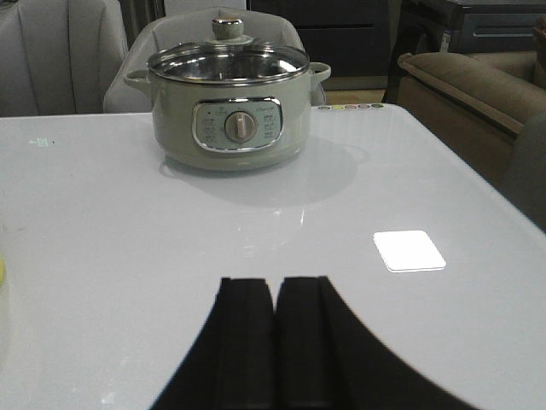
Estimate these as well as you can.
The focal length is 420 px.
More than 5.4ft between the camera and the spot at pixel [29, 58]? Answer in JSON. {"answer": false}
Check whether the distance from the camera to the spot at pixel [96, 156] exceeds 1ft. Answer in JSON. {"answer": true}
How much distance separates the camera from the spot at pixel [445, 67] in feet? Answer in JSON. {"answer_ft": 4.7}
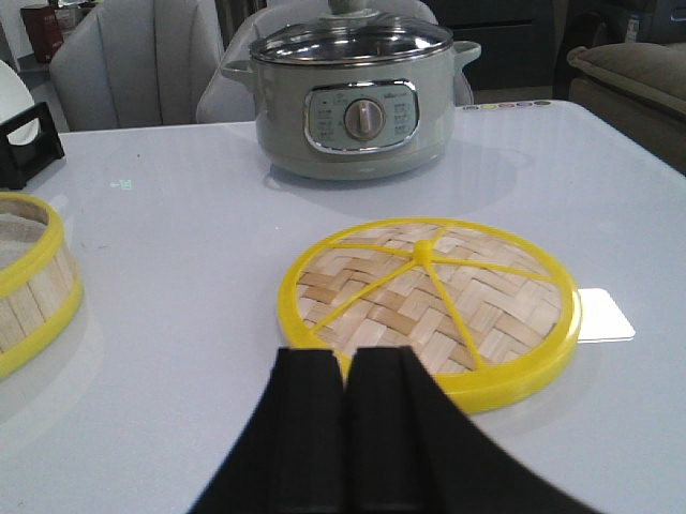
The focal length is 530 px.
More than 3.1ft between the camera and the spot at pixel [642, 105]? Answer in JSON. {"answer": true}
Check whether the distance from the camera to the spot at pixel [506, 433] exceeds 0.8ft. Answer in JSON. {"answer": true}
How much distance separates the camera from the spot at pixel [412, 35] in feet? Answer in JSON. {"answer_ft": 2.0}
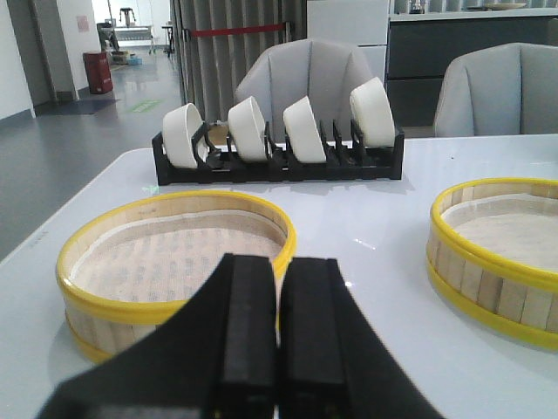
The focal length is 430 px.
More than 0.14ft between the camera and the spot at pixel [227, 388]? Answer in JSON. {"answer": true}
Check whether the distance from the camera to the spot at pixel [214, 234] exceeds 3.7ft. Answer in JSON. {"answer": false}
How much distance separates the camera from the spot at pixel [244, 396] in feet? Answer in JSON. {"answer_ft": 0.2}
